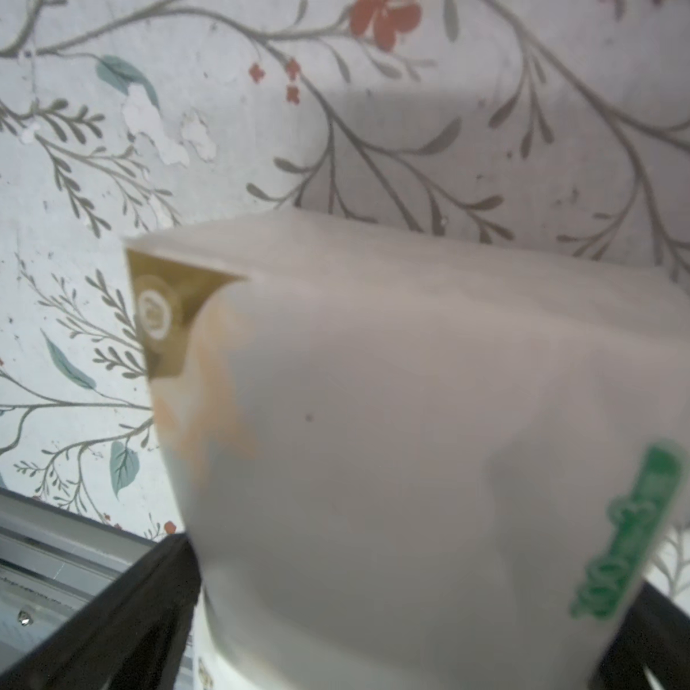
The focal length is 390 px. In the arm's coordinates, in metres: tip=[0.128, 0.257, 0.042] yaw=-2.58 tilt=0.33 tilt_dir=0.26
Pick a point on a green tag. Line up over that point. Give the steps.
Green tag: at (600, 602)
Going straight down, the gripper lands at: (412, 469)
Error right in the picture ≈ 0.043 m
Error up in the picture ≈ 0.023 m (as if seen from straight overhead; perspective puts the point's pixel below the landing spot)
Picture right, in the arm's axes = (cos(yaw), sin(yaw)) = (cos(-2.58), sin(-2.58)) = (-0.846, -0.533)
Picture up, in the arm's axes = (-sin(yaw), cos(yaw)) = (0.533, -0.846)
Move = error right × picture right + error up × picture up = 0.043 × (-0.846, -0.533) + 0.023 × (0.533, -0.846) = (-0.024, -0.042) m
Target = tip + move = (0.128, 0.257) + (-0.024, -0.042) = (0.104, 0.215) m
Distance to move = √((-0.024)² + (-0.042)²) = 0.048 m
Already lined up (within 0.02 m)? 0.048 ≥ 0.02, so no
